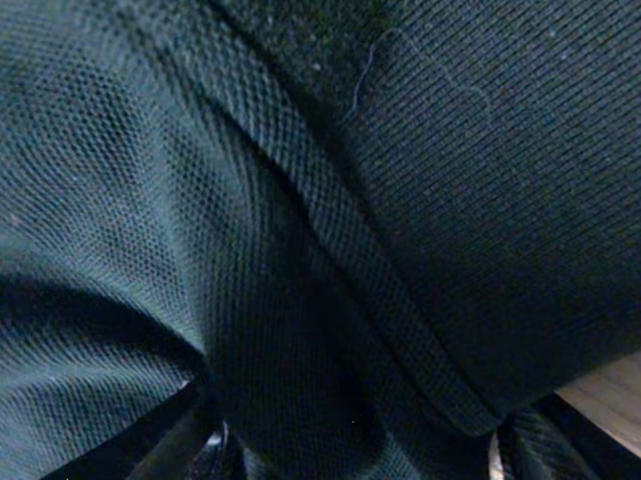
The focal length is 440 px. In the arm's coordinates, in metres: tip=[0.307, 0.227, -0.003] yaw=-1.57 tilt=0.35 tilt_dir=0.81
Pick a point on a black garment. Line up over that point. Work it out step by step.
Black garment: pixel (370, 207)
Going straight down, the gripper lands at: (367, 396)
Gap right in the picture ≈ 0.003 m
Gap up in the picture ≈ 0.042 m
Picture right, in the arm's axes = (cos(yaw), sin(yaw)) = (cos(-1.57), sin(-1.57)) = (0.001, -1.000)
Picture up, in the arm's axes = (-sin(yaw), cos(yaw)) = (1.000, 0.001)
Move = gap right × picture right + gap up × picture up = 0.003 × (0.001, -1.000) + 0.042 × (1.000, 0.001) = (0.042, -0.003) m
Goal = tip + move = (0.307, 0.227) + (0.042, -0.003) = (0.349, 0.224) m
Length of the move = √(0.042² + (-0.003)²) = 0.042 m
Already lined up (within 0.02 m)? 0.042 ≥ 0.02, so no
